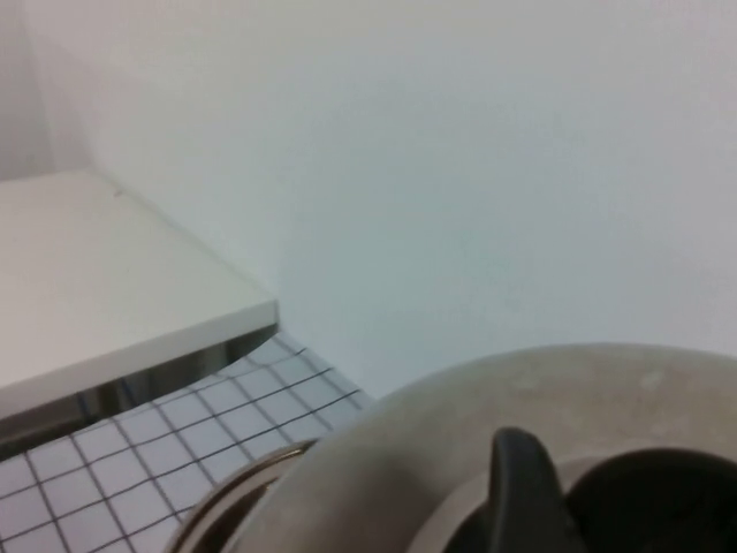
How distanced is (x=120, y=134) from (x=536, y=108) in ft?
2.51

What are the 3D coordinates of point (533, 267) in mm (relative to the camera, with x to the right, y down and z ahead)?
(116, -17, 486)

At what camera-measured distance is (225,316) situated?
0.79m

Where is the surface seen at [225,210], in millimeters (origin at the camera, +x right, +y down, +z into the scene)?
(-172, -99, 851)

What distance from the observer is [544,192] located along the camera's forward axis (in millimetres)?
458

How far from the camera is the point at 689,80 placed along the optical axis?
0.36 metres

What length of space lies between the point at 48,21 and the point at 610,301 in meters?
1.06

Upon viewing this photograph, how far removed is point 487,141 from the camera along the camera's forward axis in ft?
1.59

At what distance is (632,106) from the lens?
1.282 feet

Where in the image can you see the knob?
(658, 508)

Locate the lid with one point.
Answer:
(461,426)

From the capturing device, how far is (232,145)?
2.589 ft

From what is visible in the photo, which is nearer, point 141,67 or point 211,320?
point 211,320

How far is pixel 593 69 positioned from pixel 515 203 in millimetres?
106

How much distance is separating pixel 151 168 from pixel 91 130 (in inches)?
8.82

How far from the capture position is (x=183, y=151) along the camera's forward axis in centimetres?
89.1

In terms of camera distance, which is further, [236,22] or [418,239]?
[236,22]

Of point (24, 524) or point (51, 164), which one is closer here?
point (24, 524)

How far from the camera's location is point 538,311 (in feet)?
1.62
